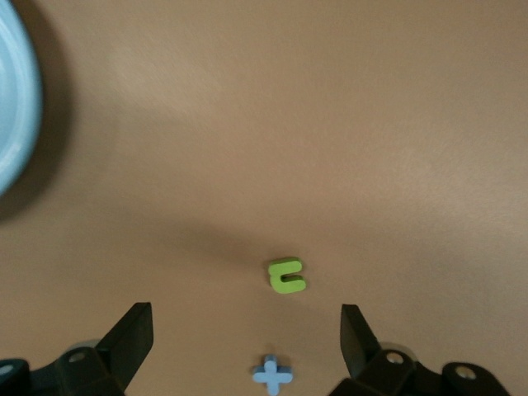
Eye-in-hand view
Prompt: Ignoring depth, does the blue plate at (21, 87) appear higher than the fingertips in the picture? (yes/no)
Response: yes

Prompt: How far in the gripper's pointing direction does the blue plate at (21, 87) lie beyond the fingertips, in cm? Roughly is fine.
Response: 5 cm

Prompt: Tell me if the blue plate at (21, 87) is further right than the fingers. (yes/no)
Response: no

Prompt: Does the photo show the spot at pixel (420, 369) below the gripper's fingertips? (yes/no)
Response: yes

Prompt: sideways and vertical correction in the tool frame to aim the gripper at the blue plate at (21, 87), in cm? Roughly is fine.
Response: left by 14 cm, up by 13 cm

